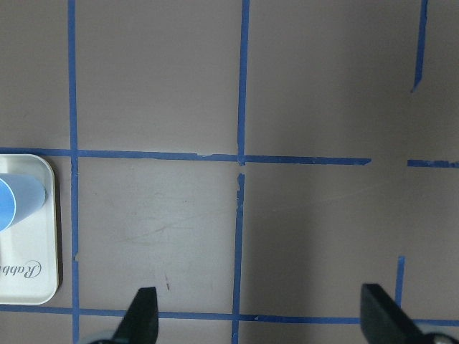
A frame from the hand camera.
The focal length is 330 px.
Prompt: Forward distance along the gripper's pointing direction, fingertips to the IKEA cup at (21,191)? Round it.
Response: The remaining forward travel before the fingers are even with the IKEA cup at (21,191) is 26 cm.

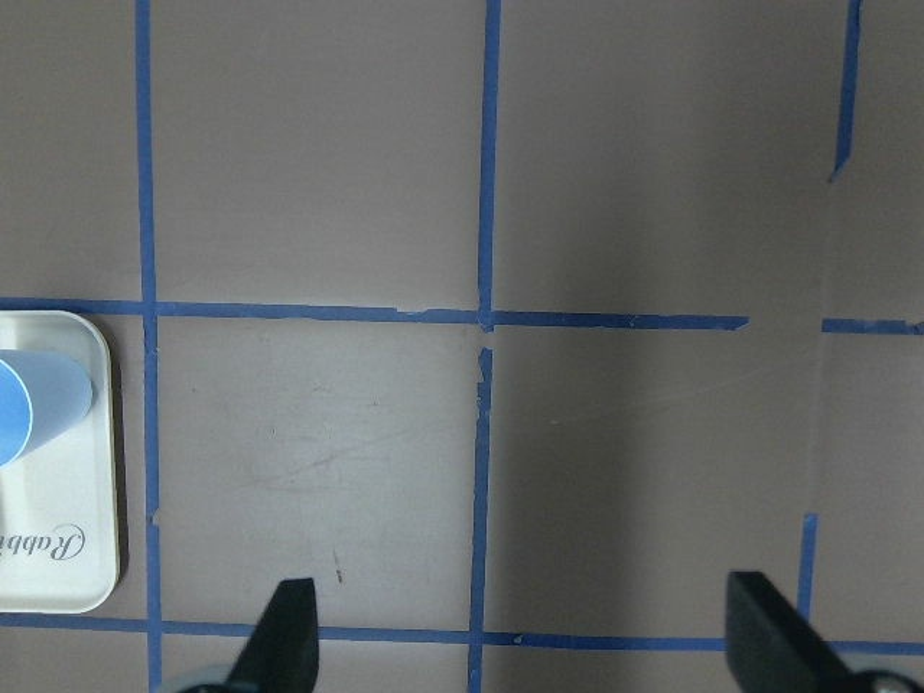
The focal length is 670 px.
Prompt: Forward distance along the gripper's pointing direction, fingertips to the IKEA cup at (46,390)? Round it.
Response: The remaining forward travel before the fingers are even with the IKEA cup at (46,390) is 26 cm.

